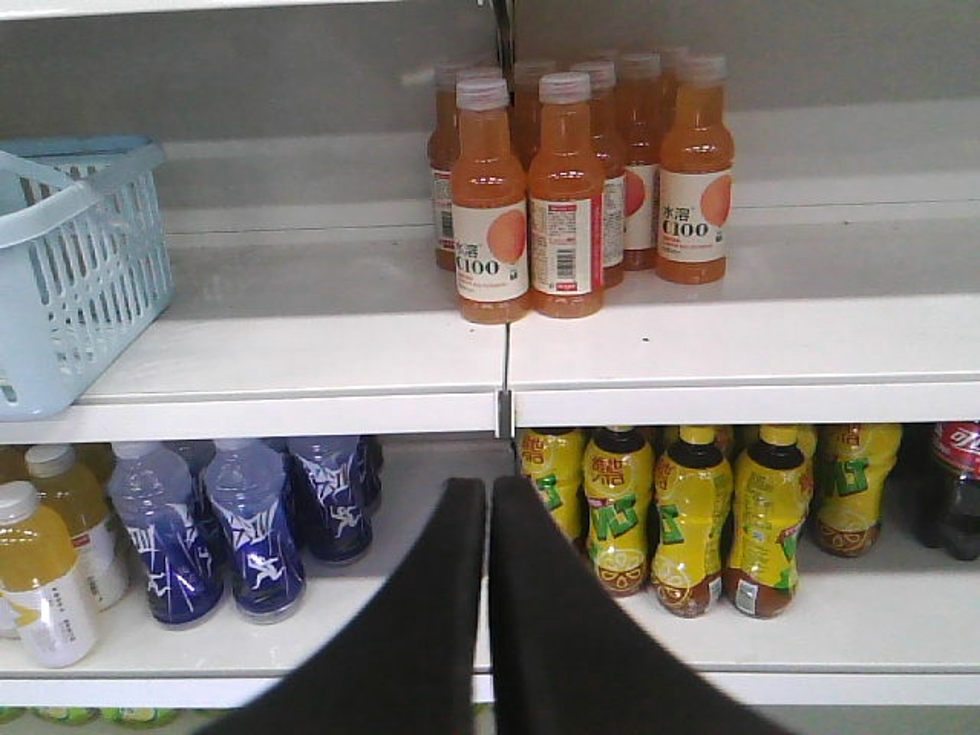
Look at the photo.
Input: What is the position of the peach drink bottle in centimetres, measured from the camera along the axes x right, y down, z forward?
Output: (6.5, -13.4, 60.5)
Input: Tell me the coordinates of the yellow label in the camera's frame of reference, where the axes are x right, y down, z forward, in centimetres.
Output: (18.2, 13.4, 67.0)
